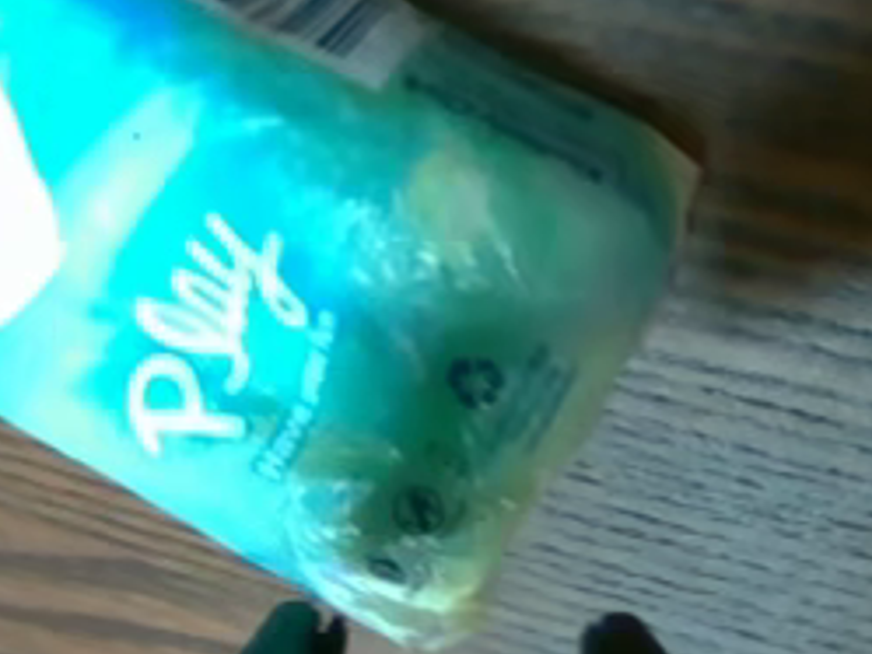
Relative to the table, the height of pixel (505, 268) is 2.5 cm.
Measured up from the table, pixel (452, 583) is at 2.7 cm.
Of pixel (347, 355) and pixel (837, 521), pixel (347, 355) is higher.
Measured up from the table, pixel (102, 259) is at 2.7 cm.
